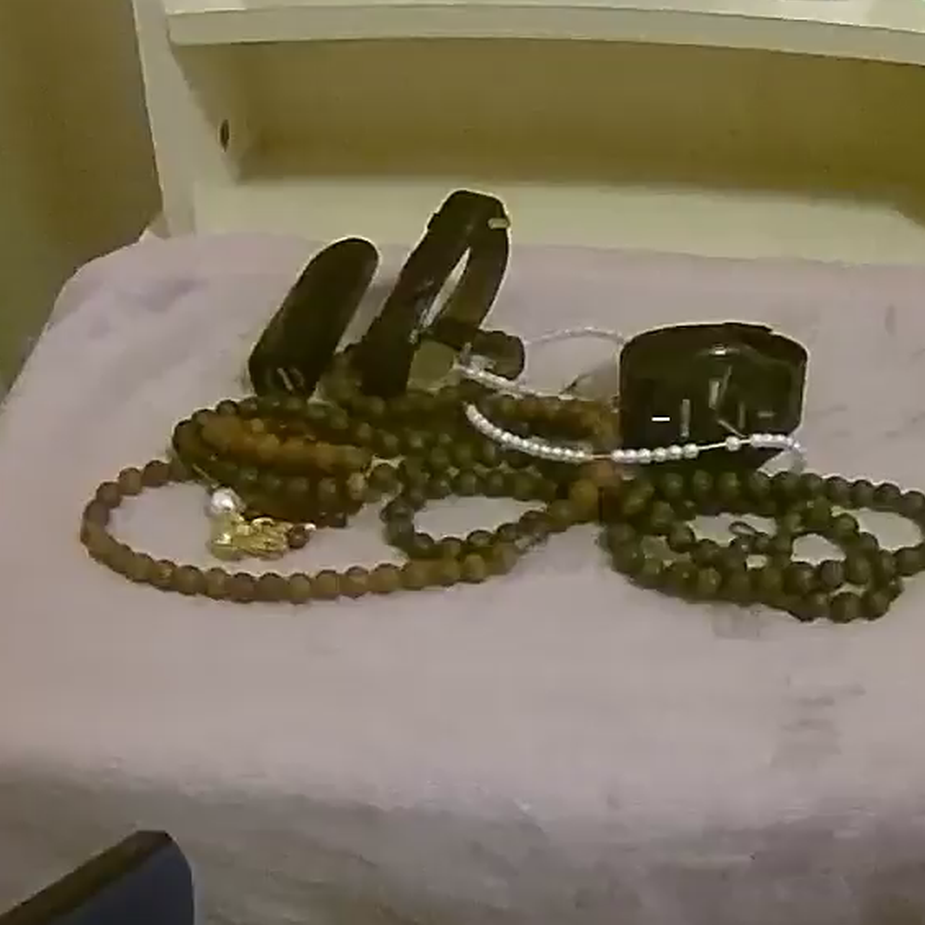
Input: Is the black watch too wide for the fingers, given they open to 0.1 metres? Return a boolean.
Output: False
Input: Does the black watch need moving right or left to be centred horizontally in the frame?
Output: Left.
Input: Which way, left or right, should the black watch be dragged across the image to reach the pale lilac towel at <495, 757>?
Output: Left.
Input: Hey, in this wrist-cam shot, is the pale lilac towel at <495, 757> down or up from the black watch?
Output: Down.
